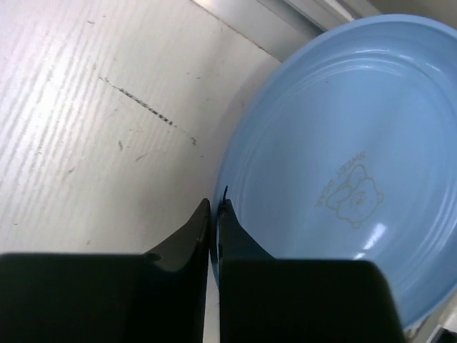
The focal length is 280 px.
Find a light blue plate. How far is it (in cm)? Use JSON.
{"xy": [338, 169], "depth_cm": 16.9}
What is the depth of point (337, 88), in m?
0.152
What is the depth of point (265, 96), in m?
0.139
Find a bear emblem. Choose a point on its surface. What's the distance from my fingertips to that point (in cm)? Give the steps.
Where the fingertips would meet: pixel (216, 207), depth ≈ 14.9 cm
Bear emblem: pixel (355, 199), depth ≈ 17.9 cm
Ahead = object depth - fingertip depth = 17.9 - 14.9 = 3.0 cm
Right of the fingertips ≈ 8.8 cm
Down from the fingertips ≈ -0.1 cm
Straight-line distance = √(ahead² + right² + down²) = √(3.0² + 8.8² + (-0.1)²) = 9.3 cm
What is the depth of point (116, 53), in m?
0.128
